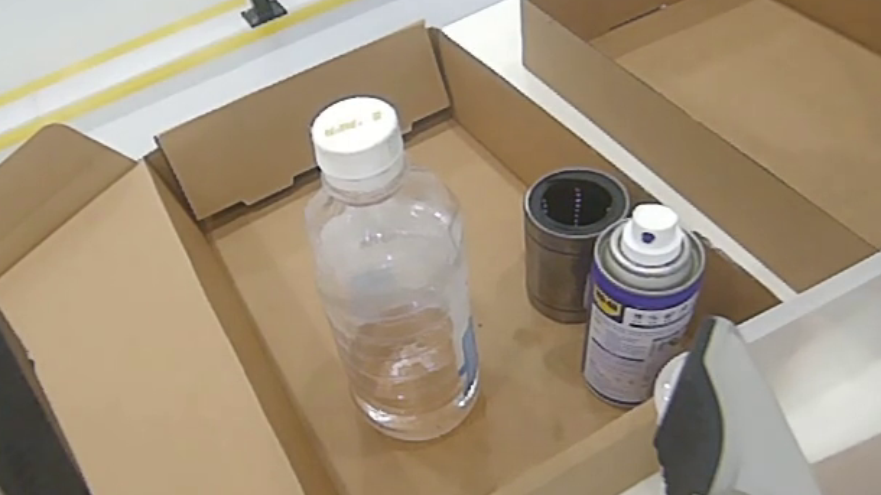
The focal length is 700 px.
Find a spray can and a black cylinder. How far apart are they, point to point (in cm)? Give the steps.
Spray can: pixel (644, 273), depth ≈ 27.7 cm
Black cylinder: pixel (568, 205), depth ≈ 36.4 cm
Offset across the image ≈ 3.7 cm
Depth offset = 36.4 - 27.7 = 8.7 cm
Straight-line distance = √(offset across the image² + depth offset²) = √(3.7² + 8.7²) = 9.5 cm
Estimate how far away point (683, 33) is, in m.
0.524
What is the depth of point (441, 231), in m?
0.259
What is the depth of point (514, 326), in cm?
38.7
